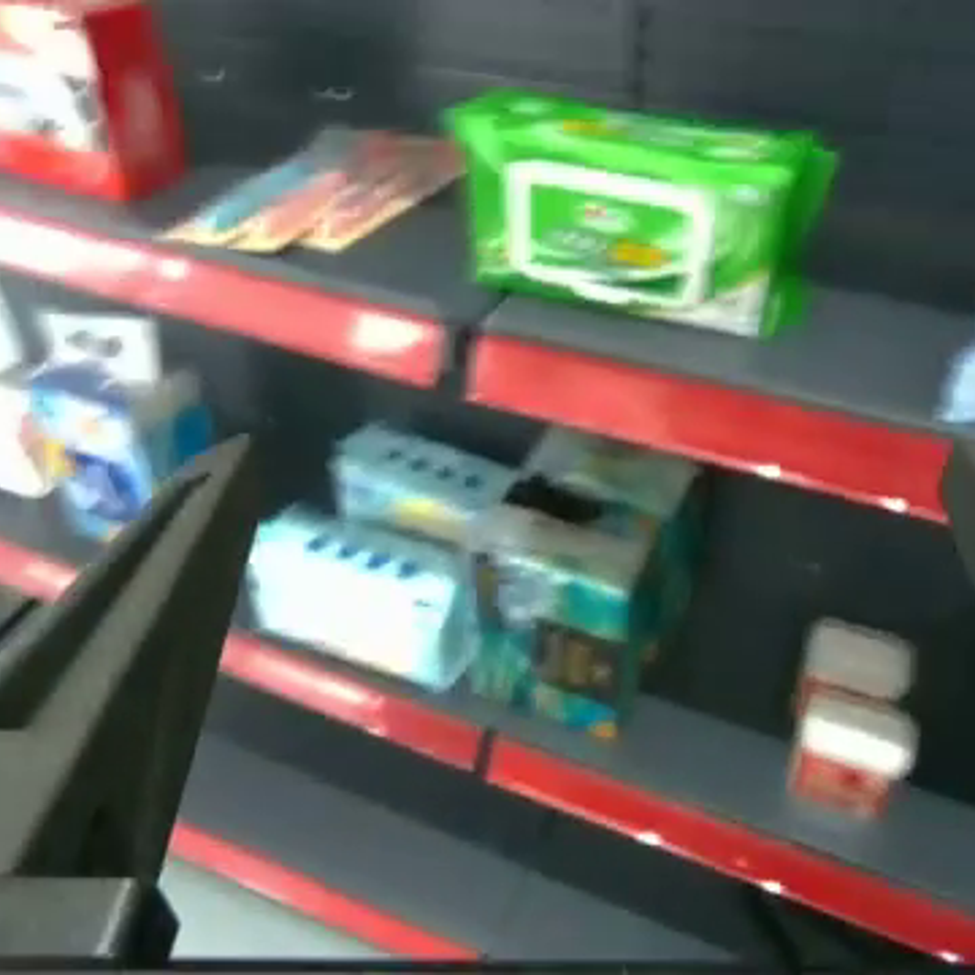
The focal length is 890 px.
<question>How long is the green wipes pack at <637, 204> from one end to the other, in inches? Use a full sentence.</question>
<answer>From one end to the other, the green wipes pack at <637, 204> is roughly 7.4 in.</answer>
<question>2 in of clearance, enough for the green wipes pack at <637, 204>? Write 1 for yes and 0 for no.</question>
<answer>0</answer>
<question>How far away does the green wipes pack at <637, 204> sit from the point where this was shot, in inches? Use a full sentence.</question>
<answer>Along the camera's viewing axis, the green wipes pack at <637, 204> is 18.4 in out.</answer>
